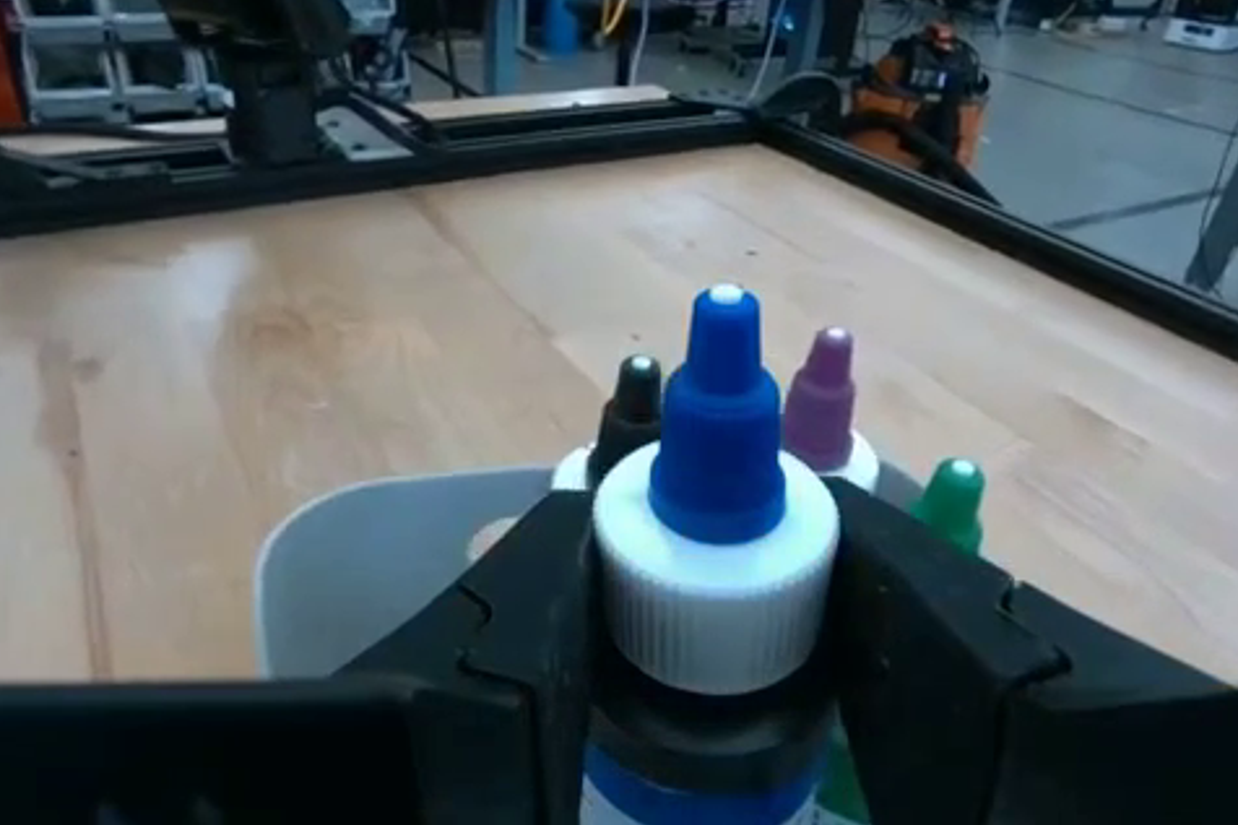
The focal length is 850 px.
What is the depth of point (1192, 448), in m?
0.353
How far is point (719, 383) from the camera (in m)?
0.084
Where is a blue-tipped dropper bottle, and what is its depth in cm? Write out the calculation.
Position in the image: (713, 506)
Endpoints: (600, 553), (831, 561)
Size in pixels = √((831 - 600)² + (561 - 553)²) = 231 px
True size ≈ 2.4 cm
Depth = focal length · true size / size in pixels = 850 · 2.4 / 231 = 8.8 cm
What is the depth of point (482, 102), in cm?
71.1
